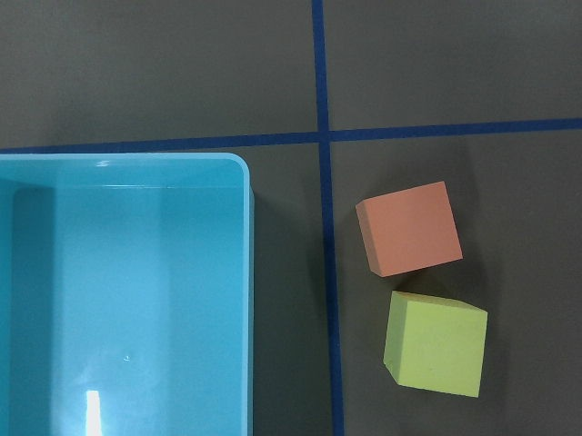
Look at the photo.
I want to know how far the spot at pixel x=196, y=82 is from the camera. I need it in centimeters. A rough figure will do. Answer in JSON.
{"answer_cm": 39}
I want to know how far the spot at pixel x=326, y=204 is from the camera. I need it in centimeters. A rough figure will do. Answer in JSON.
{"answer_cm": 38}
I want to know how far the turquoise box at x=126, y=300 is from the camera. I need it in centimeters. A rough figure will do. Answer in JSON.
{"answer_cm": 38}
I want to know how far the orange cube at x=409, y=228 is from the camera. I need it in centimeters. A rough figure will do. Answer in JSON.
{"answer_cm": 32}
I want to know how far the yellow cube at x=436, y=342 is from the camera. I need it in centimeters. A rough figure will do. Answer in JSON.
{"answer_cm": 32}
I want to know how far the spot at pixel x=443, y=83 is from the camera. I need it in centimeters. A rough figure will do. Answer in JSON.
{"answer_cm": 38}
How far away does the spot at pixel x=401, y=411 sit from the point where this was shot? I need it in centimeters. A rough figure will do. Answer in JSON.
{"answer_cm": 37}
